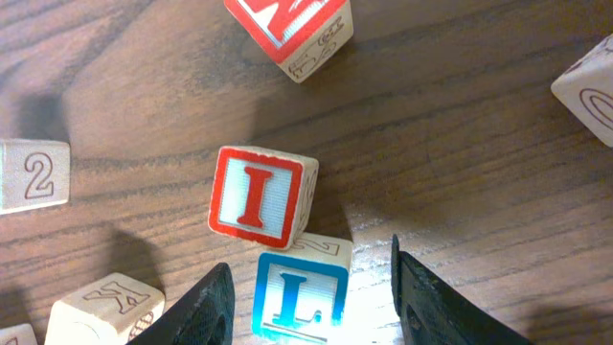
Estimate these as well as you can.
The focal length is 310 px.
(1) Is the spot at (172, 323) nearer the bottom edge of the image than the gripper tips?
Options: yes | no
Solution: yes
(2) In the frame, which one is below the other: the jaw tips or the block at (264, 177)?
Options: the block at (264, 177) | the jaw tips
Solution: the jaw tips
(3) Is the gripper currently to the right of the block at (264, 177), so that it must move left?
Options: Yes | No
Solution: Yes
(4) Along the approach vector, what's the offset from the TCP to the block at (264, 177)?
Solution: 0.019 meters
